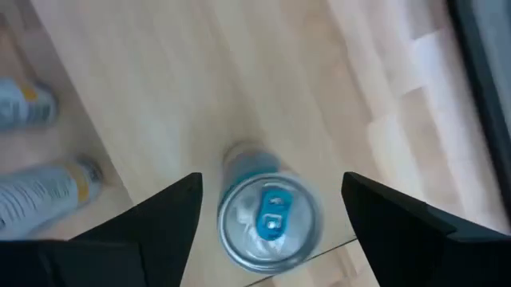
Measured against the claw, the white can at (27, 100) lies left.
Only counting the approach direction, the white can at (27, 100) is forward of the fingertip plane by 133 mm.
